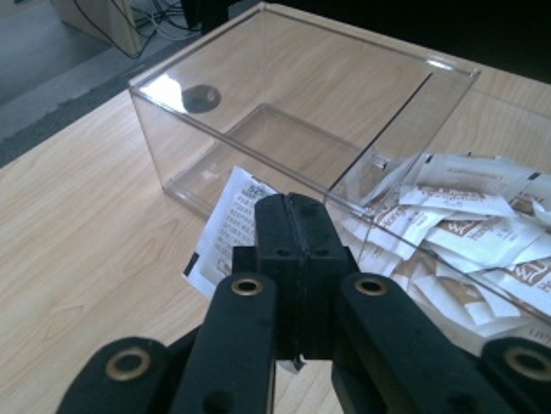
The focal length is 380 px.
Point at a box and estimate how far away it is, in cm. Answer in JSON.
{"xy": [279, 95], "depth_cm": 39.3}
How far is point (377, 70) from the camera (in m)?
0.302
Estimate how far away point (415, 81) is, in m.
0.287
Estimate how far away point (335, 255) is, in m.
0.081
